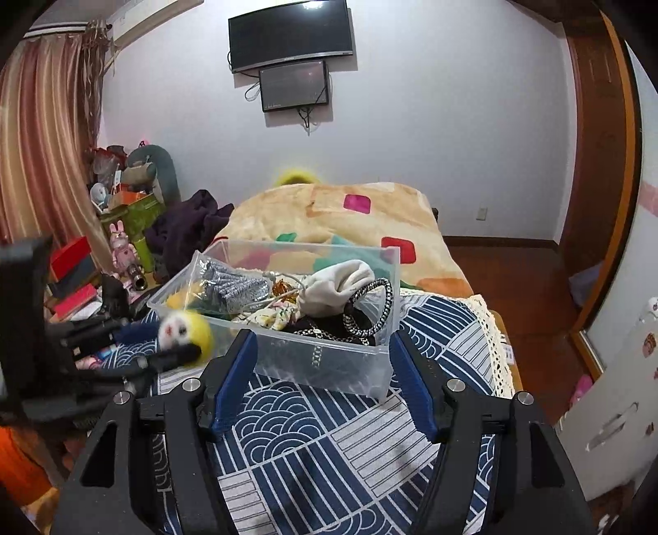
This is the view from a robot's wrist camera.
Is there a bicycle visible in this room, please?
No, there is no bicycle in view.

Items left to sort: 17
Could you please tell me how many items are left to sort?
17 items

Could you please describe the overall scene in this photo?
A lived-in room is seen from a gripper's viewpoint, with black and blue jaws reaching toward a clear plastic bin of assorted small items on a patterned cloth. Behind it are a peach-coloured blanket and a pale wall with dark screens mounted on it. Striped curtains and a pile of belongings are on the left, and a dark wooden doorway is on the right.

Which of the two, the point at (x=341, y=284) or the navy-and-white patterned cloth at (x=329, y=432), is further from the camera?
The point at (x=341, y=284).

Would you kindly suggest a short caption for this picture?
Gripper reaching toward a cluttered bin

